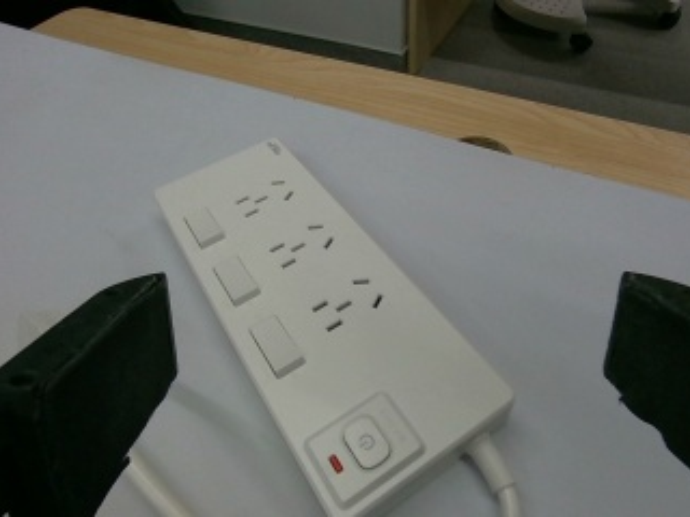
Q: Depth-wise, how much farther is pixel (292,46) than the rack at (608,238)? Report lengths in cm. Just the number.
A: Rack not visible
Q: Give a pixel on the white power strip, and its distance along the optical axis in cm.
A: (324,324), 21.0 cm
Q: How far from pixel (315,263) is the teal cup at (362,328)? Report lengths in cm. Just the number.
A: No teal cup visible
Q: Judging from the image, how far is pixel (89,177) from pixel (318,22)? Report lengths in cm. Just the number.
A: 136.4
